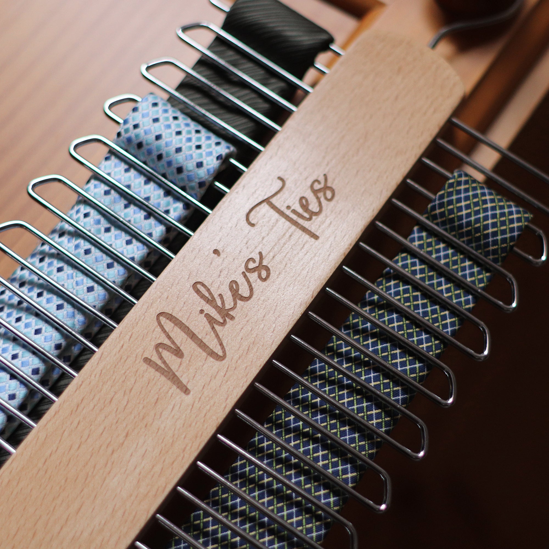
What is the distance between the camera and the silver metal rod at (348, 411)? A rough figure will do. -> 0.34 meters.
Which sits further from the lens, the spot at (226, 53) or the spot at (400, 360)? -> The spot at (226, 53).
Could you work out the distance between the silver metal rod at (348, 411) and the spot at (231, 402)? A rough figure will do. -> 0.04 meters.
